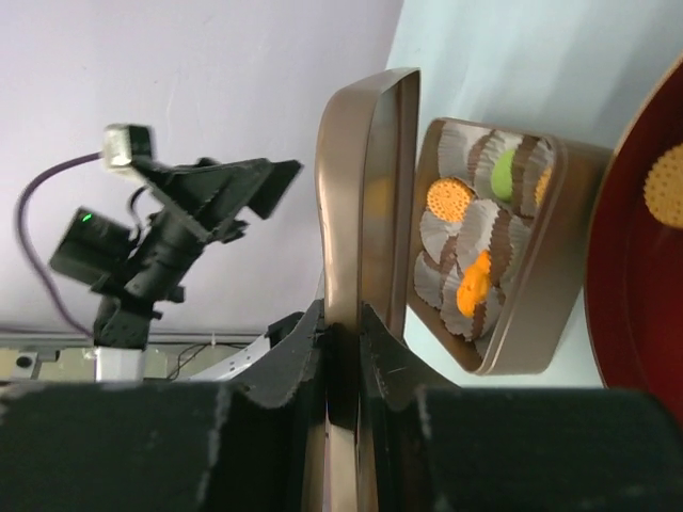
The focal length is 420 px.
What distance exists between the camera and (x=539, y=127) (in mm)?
352

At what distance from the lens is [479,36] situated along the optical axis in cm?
44.0

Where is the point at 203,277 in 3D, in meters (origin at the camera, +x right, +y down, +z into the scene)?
(-0.294, 0.039, 0.857)

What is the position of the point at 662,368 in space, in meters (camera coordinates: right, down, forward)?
(0.183, 0.064, 0.238)

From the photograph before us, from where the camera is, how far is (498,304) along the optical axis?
1.109 feet

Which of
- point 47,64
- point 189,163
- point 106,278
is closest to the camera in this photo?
point 106,278

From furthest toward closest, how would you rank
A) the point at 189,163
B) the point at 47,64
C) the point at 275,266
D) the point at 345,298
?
1. the point at 275,266
2. the point at 189,163
3. the point at 47,64
4. the point at 345,298

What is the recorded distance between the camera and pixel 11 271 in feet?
2.475

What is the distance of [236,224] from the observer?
0.411 meters

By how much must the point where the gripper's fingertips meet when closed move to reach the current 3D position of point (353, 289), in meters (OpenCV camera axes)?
(0.003, -0.008, -0.035)

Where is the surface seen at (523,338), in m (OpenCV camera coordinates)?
(0.129, 0.058, 0.303)

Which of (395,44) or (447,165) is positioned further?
(395,44)

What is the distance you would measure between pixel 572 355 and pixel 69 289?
0.866m

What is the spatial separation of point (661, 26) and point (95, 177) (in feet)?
2.501

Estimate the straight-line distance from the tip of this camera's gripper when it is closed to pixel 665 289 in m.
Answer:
0.208

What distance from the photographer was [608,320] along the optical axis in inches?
10.22

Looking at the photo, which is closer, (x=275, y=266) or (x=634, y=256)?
(x=634, y=256)

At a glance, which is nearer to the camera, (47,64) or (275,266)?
(47,64)

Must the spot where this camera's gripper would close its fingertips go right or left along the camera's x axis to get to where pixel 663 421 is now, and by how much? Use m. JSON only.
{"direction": "right", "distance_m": 0.026}

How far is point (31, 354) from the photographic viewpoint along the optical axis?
835 mm

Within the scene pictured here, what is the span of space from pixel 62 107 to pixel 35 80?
0.146 feet

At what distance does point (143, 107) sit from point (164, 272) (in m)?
0.369

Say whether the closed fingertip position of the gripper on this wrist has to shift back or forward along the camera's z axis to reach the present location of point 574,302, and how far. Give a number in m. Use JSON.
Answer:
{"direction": "forward", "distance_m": 0.154}

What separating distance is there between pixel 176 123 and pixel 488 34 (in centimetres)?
49.7

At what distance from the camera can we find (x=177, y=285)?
452mm

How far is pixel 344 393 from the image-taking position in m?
0.120

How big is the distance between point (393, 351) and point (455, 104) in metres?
0.443
